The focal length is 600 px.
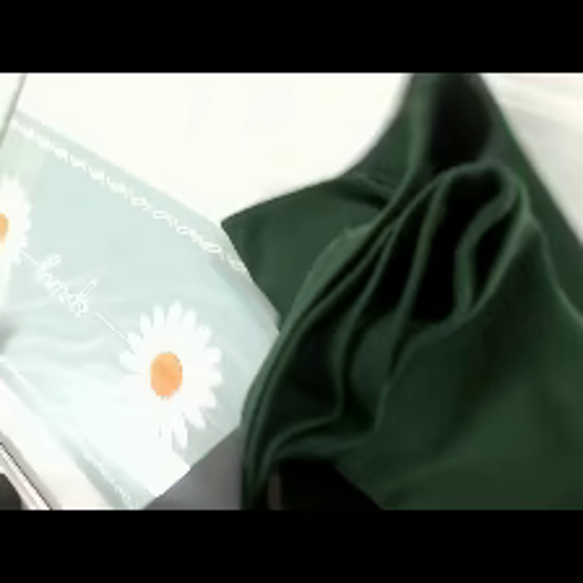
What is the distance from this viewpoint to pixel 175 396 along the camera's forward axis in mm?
520

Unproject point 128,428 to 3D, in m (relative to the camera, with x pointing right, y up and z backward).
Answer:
(-0.115, -0.097, -0.553)

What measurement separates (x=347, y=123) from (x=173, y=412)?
0.908 ft

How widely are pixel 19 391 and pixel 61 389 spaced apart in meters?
0.073

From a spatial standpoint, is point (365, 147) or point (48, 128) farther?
point (48, 128)

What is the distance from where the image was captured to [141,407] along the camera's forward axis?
54.5cm

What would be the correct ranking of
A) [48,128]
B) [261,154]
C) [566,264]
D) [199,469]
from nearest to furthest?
1. [199,469]
2. [566,264]
3. [261,154]
4. [48,128]

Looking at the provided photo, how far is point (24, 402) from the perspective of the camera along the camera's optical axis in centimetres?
65.2

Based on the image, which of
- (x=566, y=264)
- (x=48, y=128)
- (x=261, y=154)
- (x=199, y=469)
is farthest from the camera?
(x=48, y=128)

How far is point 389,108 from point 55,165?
0.391 meters

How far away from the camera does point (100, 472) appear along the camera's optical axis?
57.2 centimetres

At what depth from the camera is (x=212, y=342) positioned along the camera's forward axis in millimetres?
500

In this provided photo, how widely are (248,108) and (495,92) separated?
19.9 centimetres

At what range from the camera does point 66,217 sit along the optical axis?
2.082 ft

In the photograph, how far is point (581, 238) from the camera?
1.124ft

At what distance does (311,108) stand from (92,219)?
263 mm

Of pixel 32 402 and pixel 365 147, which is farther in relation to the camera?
pixel 32 402

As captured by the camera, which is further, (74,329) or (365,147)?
(74,329)

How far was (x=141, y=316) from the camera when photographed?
1.814 feet

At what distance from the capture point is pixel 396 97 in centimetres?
41.5

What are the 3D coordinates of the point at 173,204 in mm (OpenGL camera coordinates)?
(-73, 108, -540)

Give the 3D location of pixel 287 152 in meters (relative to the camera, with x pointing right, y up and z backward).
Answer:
(0.027, 0.135, -0.469)

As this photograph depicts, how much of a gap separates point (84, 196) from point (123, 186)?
2.38 inches
